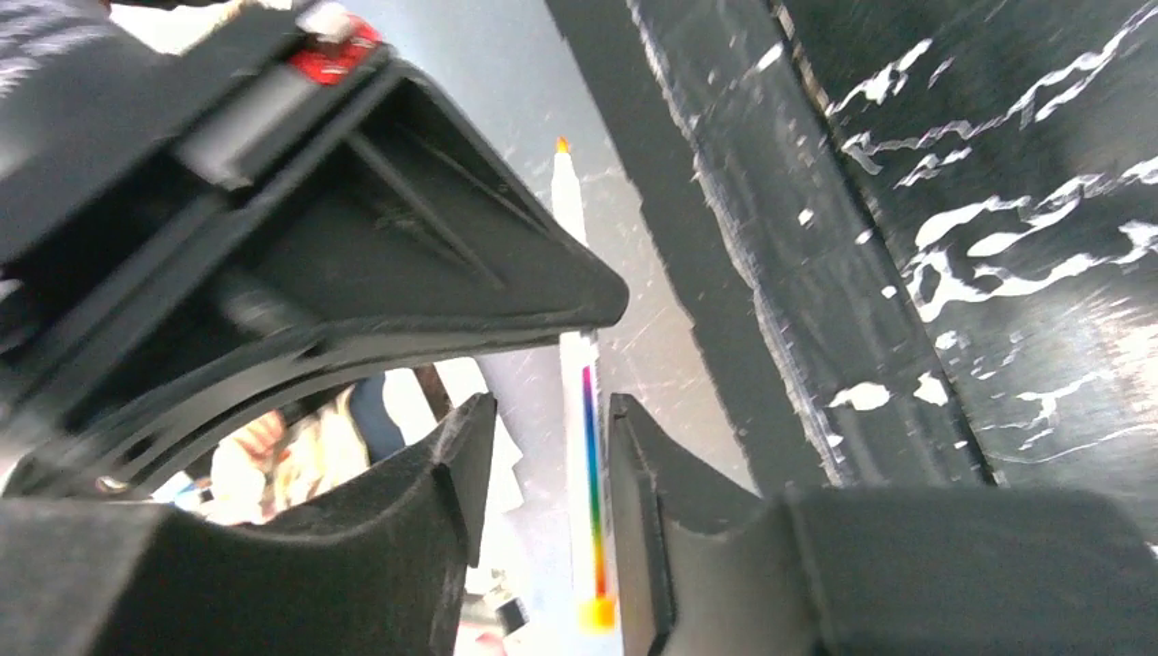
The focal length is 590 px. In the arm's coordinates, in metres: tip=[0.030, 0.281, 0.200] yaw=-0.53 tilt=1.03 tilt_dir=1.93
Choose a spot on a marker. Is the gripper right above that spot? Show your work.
Marker: pixel (576, 342)
Going straight down, the gripper lands at: (575, 395)
Gap right in the picture ≈ -0.004 m
Gap up in the picture ≈ 0.013 m
Picture right, in the arm's axes = (cos(yaw), sin(yaw)) = (cos(-0.53), sin(-0.53)) = (0.863, -0.506)
Picture up, in the arm's axes = (-sin(yaw), cos(yaw)) = (0.506, 0.863)
Move = gap right × picture right + gap up × picture up = -0.004 × (0.863, -0.506) + 0.013 × (0.506, 0.863) = (0.003, 0.013) m
Target = tip + move = (0.030, 0.281) + (0.003, 0.013) = (0.033, 0.294) m
Length of the move = √(0.003² + 0.013²) = 0.013 m
Lined up (within 0.02 m)? 0.013 < 0.02, so yes
